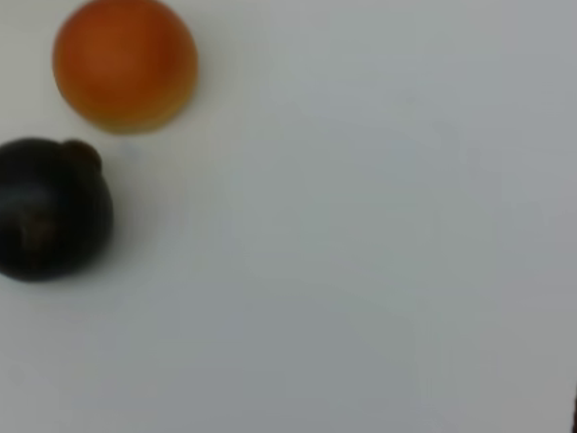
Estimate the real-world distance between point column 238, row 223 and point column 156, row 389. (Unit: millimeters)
83 millimeters
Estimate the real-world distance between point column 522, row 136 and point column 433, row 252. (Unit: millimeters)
74 millimeters
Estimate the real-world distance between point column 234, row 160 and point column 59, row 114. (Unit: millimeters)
91 millimeters
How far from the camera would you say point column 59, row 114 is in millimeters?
399 millimeters
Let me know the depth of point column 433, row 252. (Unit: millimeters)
371 millimeters
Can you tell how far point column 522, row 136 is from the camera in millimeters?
395 millimeters
